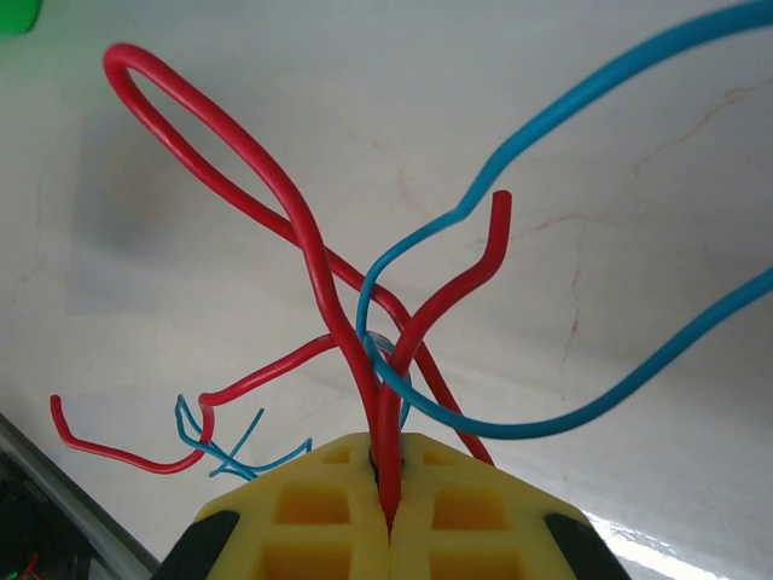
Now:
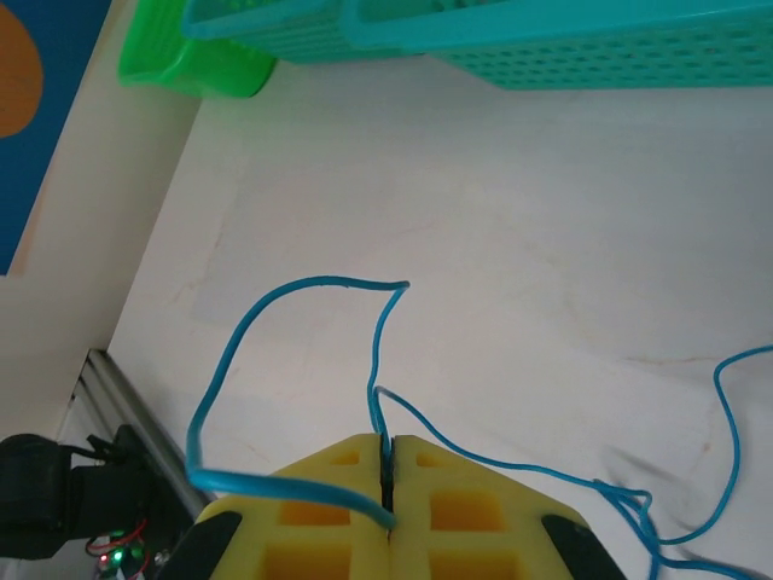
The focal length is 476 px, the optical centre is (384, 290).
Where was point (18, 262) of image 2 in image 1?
out of view
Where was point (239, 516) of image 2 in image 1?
on the gripper
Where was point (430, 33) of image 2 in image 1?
out of view
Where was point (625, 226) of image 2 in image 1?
[453, 76]
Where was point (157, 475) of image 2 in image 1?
[39, 503]
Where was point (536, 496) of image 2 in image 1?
on the gripper
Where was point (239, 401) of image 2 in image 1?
[101, 399]
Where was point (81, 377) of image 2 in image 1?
out of view
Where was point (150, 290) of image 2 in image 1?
out of view
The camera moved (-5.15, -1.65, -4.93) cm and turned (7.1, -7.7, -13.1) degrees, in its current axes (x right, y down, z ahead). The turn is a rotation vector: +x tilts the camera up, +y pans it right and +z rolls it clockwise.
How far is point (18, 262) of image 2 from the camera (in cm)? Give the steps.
Match in image 1: out of view, so can't triangulate
Depth ≈ 60.4 cm
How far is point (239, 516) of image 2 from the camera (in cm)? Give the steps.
Match in image 1: it moves with the camera, so can't triangulate
Depth ≈ 6.3 cm
